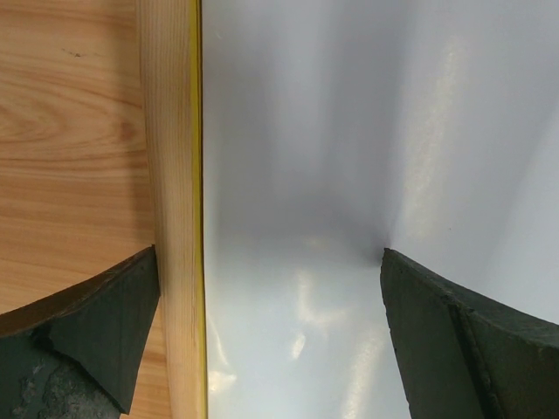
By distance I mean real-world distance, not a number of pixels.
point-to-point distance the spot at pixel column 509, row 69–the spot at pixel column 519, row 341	3 inches
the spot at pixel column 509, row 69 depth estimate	5 inches
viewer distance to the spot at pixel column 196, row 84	5 inches
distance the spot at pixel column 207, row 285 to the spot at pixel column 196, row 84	3 inches
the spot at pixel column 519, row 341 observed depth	3 inches
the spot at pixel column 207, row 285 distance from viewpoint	6 inches
